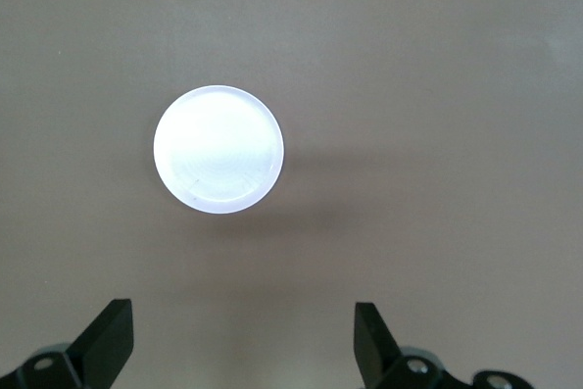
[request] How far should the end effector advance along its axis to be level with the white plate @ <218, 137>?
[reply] approximately 0.397 m
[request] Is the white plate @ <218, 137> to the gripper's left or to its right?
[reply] left
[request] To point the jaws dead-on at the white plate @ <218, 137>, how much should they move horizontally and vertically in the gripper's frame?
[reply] left: 0.063 m, up: 0.066 m
